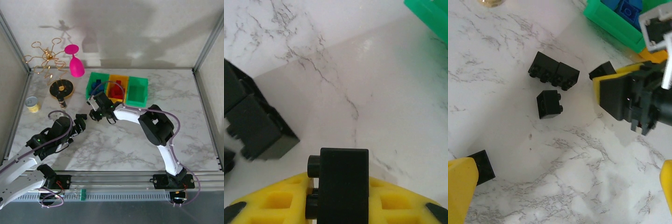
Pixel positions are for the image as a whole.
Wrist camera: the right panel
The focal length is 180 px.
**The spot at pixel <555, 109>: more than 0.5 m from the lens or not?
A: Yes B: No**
B

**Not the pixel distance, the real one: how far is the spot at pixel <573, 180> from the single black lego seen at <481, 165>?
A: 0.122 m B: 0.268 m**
A

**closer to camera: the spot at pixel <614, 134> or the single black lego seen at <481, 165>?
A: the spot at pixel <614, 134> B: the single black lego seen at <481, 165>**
B

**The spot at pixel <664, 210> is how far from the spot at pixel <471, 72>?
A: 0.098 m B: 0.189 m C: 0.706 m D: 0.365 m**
D

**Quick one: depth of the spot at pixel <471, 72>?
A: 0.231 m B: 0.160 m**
A

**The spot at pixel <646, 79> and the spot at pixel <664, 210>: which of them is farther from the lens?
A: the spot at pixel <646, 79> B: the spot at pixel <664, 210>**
B

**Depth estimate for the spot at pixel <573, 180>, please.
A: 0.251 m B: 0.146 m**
A

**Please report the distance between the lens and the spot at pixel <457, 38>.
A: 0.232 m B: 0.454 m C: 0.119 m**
A

